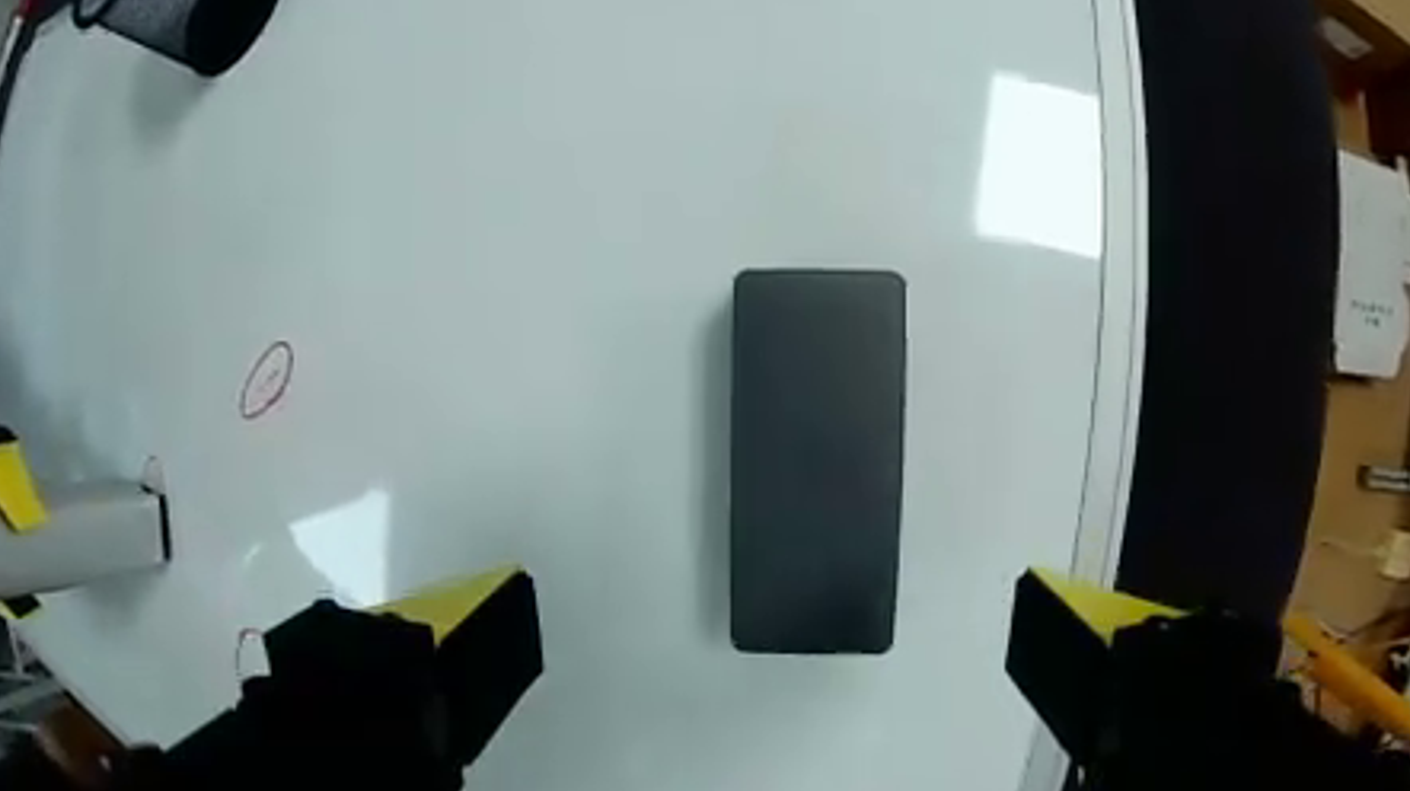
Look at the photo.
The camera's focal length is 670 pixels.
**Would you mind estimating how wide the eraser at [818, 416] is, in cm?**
A grasp on the eraser at [818, 416] requires a jaw opening of about 4.7 cm.

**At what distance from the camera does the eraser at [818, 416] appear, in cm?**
Along the camera's viewing axis, the eraser at [818, 416] is 18.2 cm out.

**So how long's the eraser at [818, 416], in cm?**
The physical length of the eraser at [818, 416] comes to roughly 10.9 cm.

